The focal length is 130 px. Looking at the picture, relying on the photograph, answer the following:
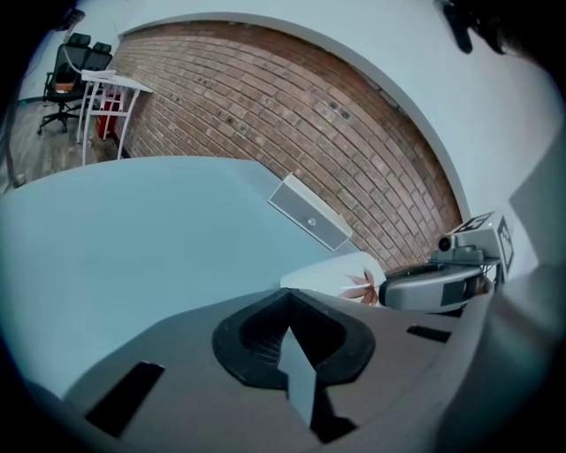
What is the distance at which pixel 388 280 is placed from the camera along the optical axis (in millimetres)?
91

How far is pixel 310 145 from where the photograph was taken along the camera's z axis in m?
0.55

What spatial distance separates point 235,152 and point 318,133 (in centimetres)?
41.9

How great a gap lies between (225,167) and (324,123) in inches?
19.08

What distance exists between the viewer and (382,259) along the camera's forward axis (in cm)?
69.3

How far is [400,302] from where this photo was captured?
78mm

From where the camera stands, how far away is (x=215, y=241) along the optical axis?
0.15m

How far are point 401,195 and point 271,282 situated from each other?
754mm

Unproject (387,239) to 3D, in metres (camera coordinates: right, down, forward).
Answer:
(0.578, 0.075, 0.642)

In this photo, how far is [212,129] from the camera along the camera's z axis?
1.906 ft

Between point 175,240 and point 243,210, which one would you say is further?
point 243,210

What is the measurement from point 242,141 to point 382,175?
2.311 ft

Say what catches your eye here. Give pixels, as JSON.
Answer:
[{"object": "cup", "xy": [340, 275]}]

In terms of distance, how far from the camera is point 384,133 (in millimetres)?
457

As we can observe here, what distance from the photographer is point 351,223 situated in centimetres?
65.0

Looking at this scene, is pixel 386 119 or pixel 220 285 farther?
pixel 386 119

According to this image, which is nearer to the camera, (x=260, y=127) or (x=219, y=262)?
(x=219, y=262)

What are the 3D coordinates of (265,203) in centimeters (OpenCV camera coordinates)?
(-4.8, -5.7, 32.4)
